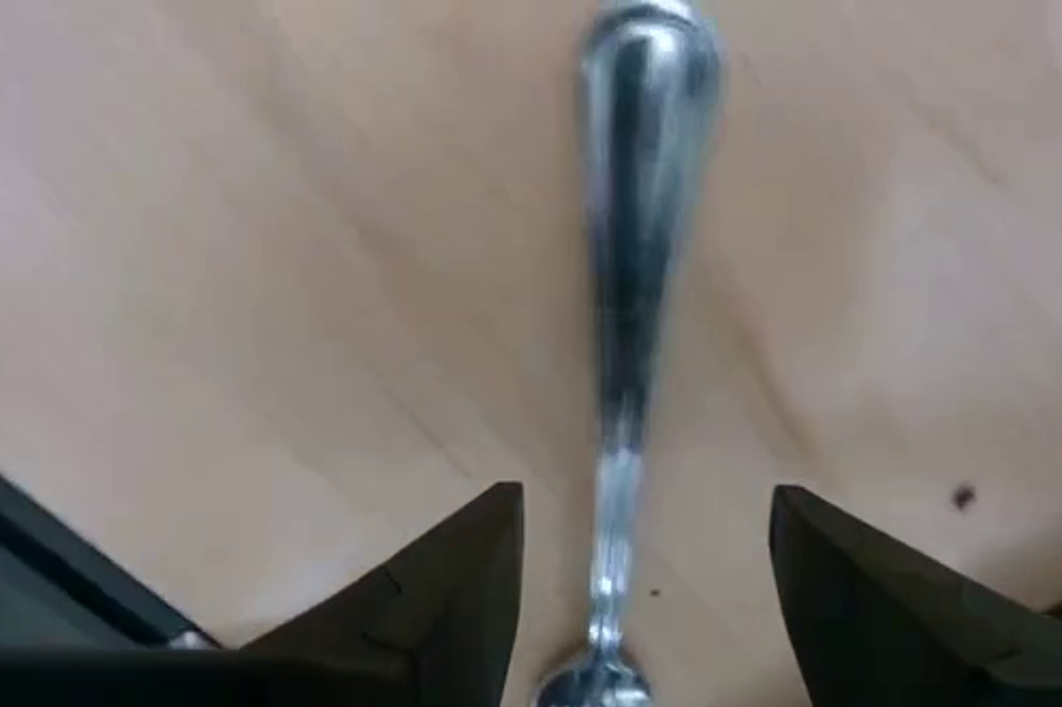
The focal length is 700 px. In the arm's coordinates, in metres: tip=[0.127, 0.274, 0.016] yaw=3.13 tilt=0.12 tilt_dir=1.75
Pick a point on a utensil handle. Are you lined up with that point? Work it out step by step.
Utensil handle: pixel (650, 65)
Going straight down, the gripper lands at: (636, 443)
Gap right in the image ≈ -0.001 m
Gap up in the image ≈ 0.063 m
Image right, in the arm's axes = (cos(yaw), sin(yaw)) = (cos(3.13), sin(3.13)) = (-1.000, 0.012)
Image up, in the arm's axes = (-sin(yaw), cos(yaw)) = (-0.012, -1.000)
Move = gap right * image right + gap up * image up = -0.001 * (-1.000, 0.012) + 0.063 * (-0.012, -1.000) = (0.000, -0.063) m
Target = tip + move = (0.127, 0.274) + (0.000, -0.063) = (0.127, 0.211) m
Length of the move = sqrt(0.000^2 + (-0.063)^2) = 0.063 m
Lined up (within 0.02 m)? 0.063 >= 0.02, so no
